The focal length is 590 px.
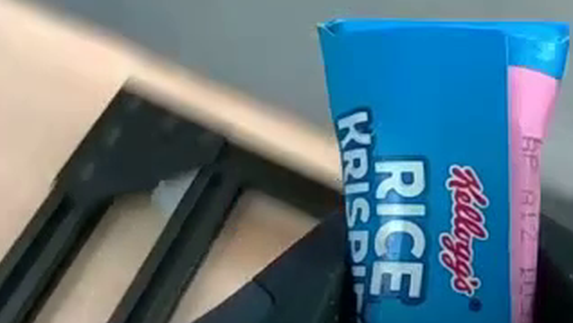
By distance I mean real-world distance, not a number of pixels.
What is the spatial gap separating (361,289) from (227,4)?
1268mm

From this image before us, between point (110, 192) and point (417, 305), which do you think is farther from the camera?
point (110, 192)

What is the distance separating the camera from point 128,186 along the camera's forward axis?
0.932ft

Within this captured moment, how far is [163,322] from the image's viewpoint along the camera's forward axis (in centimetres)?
27.5

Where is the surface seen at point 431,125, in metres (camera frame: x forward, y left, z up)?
(0.083, -0.021, 0.005)

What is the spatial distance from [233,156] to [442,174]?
0.217 meters

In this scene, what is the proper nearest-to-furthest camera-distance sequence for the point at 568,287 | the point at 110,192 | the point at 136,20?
the point at 568,287
the point at 110,192
the point at 136,20

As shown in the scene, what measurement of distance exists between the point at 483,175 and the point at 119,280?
24.0cm

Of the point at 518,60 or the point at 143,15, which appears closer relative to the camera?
the point at 518,60

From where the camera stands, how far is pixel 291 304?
6.9cm

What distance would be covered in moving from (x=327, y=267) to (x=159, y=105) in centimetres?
23.0

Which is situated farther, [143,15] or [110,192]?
[143,15]

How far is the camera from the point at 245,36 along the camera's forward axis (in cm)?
126.1

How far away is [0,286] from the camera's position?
273 millimetres

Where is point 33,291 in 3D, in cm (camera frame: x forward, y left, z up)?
(27.4, 10.7, -5.5)

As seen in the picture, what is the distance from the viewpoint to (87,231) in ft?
0.957

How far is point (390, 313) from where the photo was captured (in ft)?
0.260

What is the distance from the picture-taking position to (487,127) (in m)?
0.080

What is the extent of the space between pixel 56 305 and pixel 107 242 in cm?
3.4

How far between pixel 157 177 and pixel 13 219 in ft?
0.241

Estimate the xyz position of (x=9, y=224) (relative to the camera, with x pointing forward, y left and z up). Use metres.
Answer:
(0.302, 0.129, -0.029)

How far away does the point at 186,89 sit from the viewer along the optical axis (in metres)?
0.321

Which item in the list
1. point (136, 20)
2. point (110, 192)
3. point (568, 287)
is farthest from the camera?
point (136, 20)
